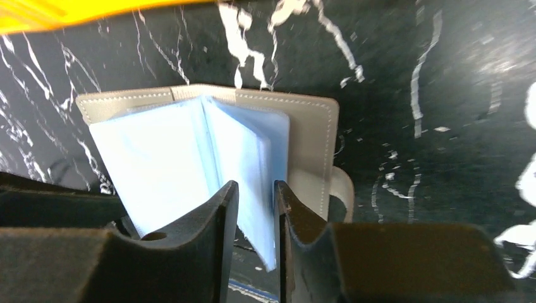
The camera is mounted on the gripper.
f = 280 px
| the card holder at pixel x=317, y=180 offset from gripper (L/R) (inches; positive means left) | -1.5 |
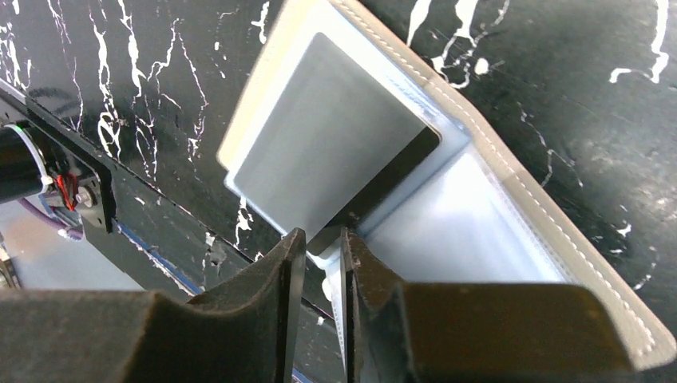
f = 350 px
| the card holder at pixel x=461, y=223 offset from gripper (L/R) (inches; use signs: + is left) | -2.0 |
